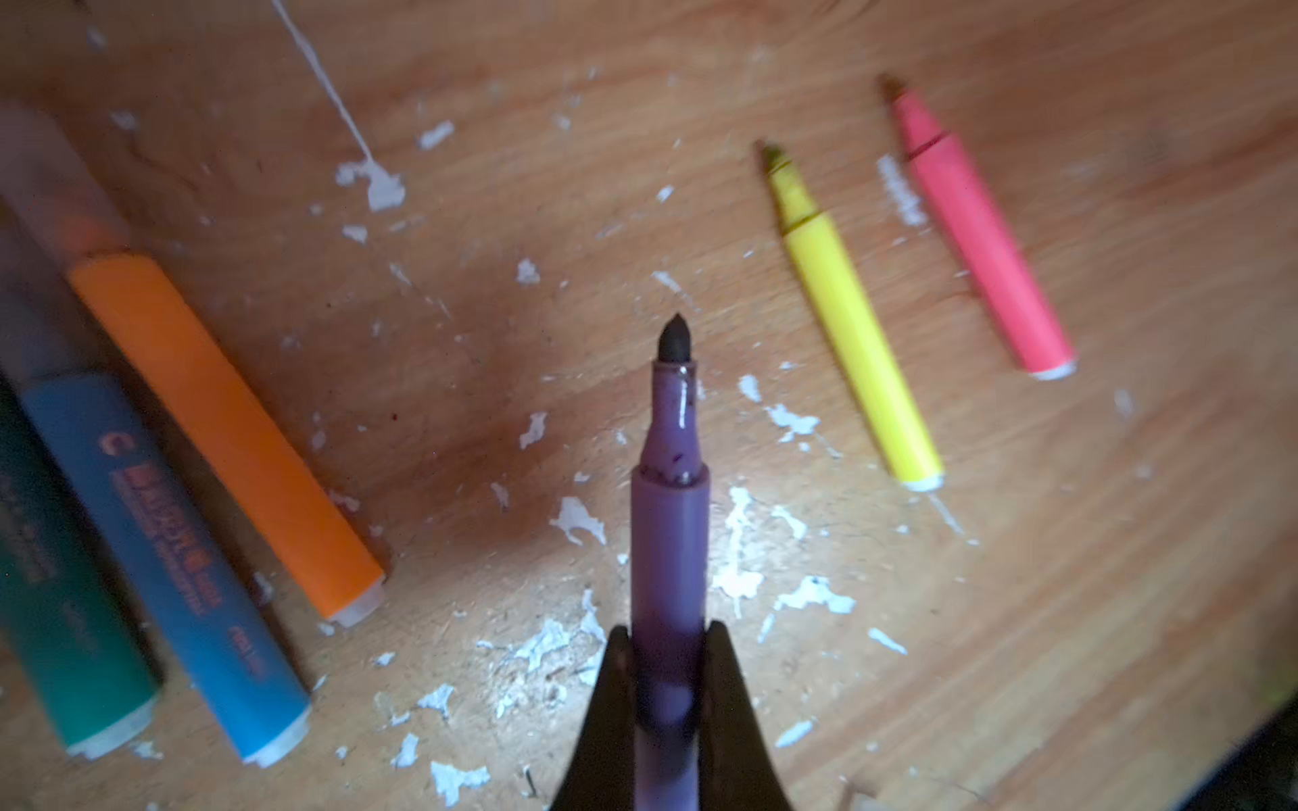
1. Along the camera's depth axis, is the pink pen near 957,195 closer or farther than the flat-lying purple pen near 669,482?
farther
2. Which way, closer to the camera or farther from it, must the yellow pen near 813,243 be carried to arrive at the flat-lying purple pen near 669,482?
closer
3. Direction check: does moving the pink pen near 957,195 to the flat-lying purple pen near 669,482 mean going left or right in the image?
left
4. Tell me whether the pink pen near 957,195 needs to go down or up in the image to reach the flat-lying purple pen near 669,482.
down
